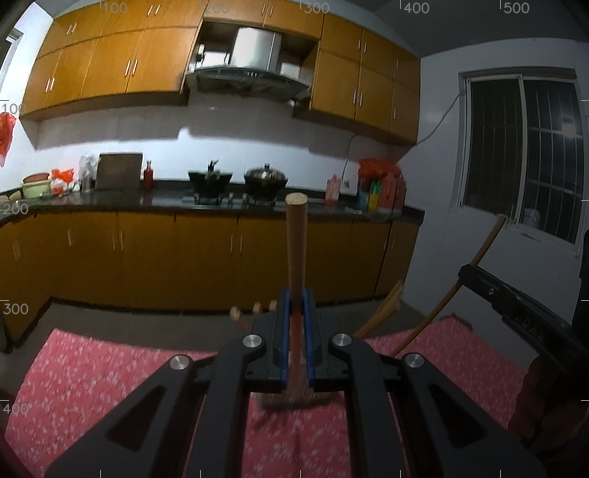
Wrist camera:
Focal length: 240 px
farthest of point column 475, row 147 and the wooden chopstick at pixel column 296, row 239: point column 475, row 147
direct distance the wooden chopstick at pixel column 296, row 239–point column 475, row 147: 6.9 feet
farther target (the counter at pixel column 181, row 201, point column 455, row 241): point column 455, row 241
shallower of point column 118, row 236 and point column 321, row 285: point column 118, row 236
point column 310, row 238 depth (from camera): 5.0 feet
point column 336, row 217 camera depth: 5.1 feet
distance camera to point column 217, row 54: 4.6 feet
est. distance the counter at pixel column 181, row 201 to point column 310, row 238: 2.8 feet
